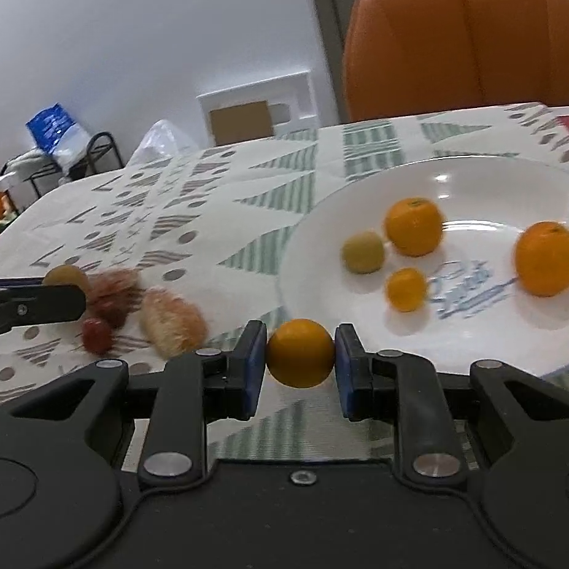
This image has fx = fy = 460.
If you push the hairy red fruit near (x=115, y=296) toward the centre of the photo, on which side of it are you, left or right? Left
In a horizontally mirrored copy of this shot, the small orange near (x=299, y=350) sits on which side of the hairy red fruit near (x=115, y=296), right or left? Left
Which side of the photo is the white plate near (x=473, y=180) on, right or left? Right
